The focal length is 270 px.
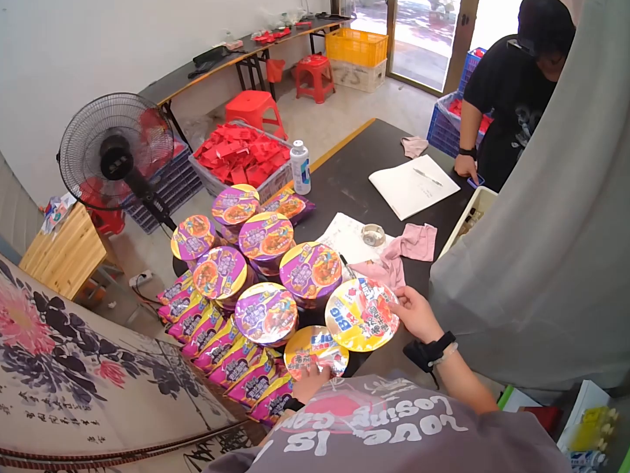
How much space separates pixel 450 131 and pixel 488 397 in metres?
1.94

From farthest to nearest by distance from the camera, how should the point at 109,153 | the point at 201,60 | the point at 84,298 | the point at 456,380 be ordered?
the point at 201,60, the point at 84,298, the point at 109,153, the point at 456,380

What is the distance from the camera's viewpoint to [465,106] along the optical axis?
2.680ft

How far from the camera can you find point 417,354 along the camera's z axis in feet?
1.43

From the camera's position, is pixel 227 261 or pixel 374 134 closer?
pixel 227 261

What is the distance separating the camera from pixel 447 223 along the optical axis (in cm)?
83.3

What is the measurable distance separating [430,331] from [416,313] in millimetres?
45

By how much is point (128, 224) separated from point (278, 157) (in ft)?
4.49

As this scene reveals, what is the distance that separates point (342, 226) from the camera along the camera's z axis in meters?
0.85

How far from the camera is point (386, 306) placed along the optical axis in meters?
0.49

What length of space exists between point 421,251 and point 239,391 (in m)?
0.66

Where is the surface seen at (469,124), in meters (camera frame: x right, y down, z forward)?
(0.586, -0.420, 0.824)

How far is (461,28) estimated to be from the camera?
1596 millimetres

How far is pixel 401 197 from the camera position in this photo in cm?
89.2

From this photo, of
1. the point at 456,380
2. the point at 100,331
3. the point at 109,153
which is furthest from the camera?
the point at 109,153

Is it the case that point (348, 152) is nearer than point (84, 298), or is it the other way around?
point (348, 152)

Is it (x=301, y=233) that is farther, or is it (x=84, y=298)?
(x=84, y=298)

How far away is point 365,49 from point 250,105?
4.740 feet

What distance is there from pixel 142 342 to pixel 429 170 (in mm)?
1280

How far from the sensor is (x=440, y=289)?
73.5cm

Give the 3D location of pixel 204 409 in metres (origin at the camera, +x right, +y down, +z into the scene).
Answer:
(-0.405, 0.632, 0.763)

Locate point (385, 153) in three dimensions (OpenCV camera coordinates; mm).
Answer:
(282, -332, 1007)

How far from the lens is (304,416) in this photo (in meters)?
0.28
